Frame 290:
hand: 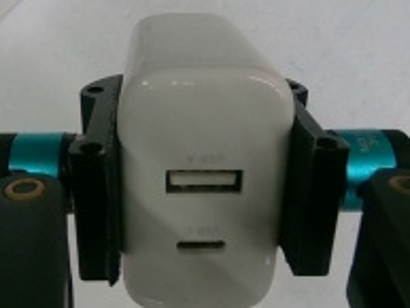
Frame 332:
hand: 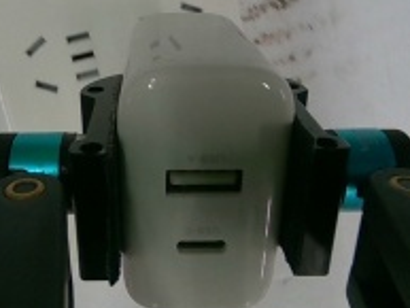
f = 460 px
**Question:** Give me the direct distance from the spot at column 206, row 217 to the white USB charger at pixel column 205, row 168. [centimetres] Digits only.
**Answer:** 1

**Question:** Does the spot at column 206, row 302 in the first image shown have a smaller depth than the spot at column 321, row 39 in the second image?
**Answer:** Yes.

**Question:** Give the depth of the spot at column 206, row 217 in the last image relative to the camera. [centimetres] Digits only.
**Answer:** 9

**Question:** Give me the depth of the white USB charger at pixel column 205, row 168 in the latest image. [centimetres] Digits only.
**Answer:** 9

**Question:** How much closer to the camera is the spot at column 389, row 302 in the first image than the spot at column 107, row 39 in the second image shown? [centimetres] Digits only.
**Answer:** 7

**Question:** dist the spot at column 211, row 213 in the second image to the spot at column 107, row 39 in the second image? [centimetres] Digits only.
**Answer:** 8

